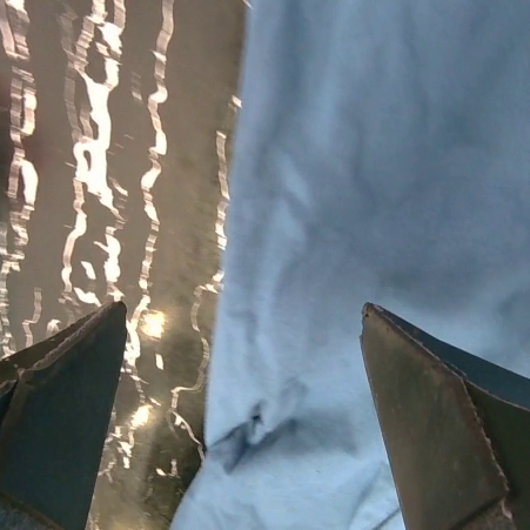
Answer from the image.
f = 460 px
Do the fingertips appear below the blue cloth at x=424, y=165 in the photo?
Yes.
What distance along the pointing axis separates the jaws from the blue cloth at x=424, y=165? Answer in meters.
0.049 meters.
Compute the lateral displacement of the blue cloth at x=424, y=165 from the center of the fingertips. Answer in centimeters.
6.6 centimeters right.
